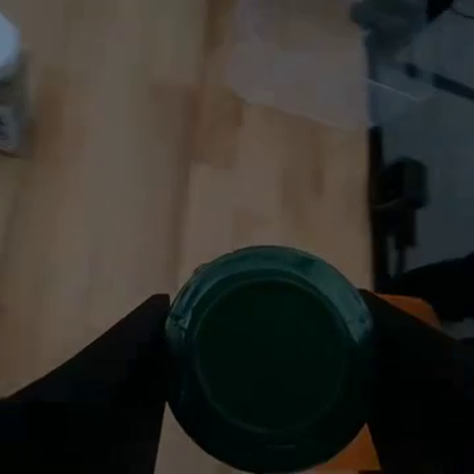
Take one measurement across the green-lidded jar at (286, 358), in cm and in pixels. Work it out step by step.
Physical span ~ 3.9 cm
Edge pixels: (171, 358), (370, 358)
Apparent span = 370 - 171 = 199 px
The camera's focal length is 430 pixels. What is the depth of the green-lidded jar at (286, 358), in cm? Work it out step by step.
Depth = focal length * physical span / apparent span = 430 * 3.9 / 199 = 8.4 cm
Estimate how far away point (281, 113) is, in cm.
44.6
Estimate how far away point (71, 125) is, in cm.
36.5
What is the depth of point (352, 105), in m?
0.479
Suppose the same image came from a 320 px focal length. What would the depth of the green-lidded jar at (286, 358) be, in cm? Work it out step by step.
Depth = focal length * physical span / apparent span = 320 * 3.9 / 199 = 6.3 cm
